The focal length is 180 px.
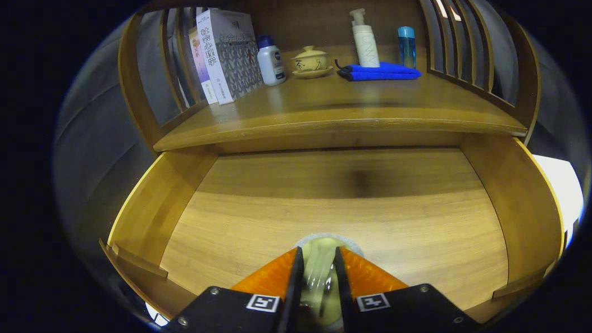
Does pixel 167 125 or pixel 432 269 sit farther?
pixel 167 125

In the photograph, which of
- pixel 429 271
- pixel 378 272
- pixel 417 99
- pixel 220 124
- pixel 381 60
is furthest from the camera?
pixel 381 60

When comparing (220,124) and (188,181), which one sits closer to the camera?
(220,124)

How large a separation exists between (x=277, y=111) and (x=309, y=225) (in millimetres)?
156

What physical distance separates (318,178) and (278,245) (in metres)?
0.119

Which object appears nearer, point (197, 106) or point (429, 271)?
point (429, 271)

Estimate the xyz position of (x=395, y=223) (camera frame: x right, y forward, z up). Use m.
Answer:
(0.110, 0.176, -0.074)

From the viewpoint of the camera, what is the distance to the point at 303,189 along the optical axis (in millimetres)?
250

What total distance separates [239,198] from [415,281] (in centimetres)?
25.9

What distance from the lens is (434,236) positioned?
0.146 metres

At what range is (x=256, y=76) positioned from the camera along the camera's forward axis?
36.9 cm

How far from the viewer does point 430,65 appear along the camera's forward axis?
299 mm

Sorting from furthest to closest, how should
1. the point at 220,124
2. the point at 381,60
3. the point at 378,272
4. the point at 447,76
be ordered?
the point at 381,60
the point at 447,76
the point at 220,124
the point at 378,272

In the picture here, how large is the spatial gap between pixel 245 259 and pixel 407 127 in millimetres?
233

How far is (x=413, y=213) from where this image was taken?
0.178 metres

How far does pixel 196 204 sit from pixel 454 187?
401 millimetres

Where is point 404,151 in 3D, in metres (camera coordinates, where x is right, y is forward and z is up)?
(0.177, 0.264, 0.030)

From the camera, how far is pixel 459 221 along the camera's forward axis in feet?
0.475

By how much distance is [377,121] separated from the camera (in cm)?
14.5

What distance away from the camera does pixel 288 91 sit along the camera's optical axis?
0.900 ft

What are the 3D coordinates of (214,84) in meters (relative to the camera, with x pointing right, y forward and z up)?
(-0.153, 0.281, 0.170)

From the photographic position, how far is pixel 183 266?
0.599 feet

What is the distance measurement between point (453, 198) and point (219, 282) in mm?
319
